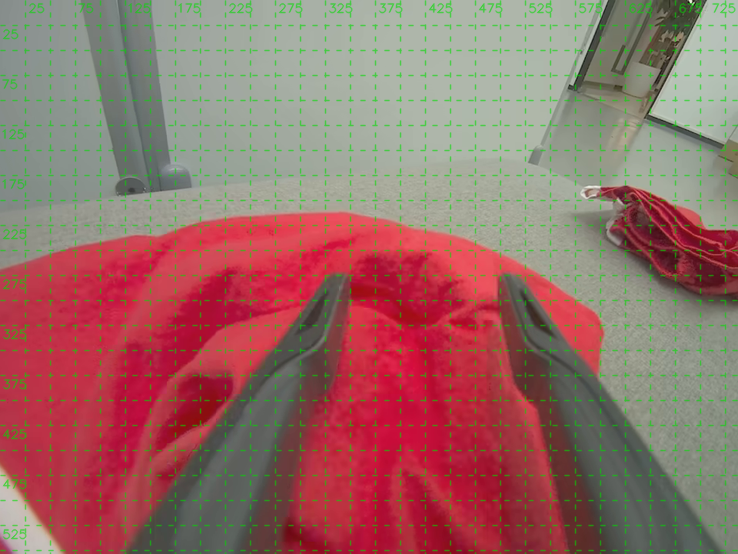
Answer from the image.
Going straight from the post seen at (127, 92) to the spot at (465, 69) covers 0.607 meters.
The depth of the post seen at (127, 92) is 0.494 meters.
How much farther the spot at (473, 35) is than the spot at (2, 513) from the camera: 0.603 meters.
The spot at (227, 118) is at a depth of 0.582 meters.
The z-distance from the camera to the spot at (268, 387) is 0.073 meters.
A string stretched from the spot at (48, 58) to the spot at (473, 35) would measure 0.681 meters.
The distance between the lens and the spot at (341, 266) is 0.119 meters.
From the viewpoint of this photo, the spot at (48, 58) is 0.430 meters away.
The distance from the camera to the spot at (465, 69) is 0.758 meters.
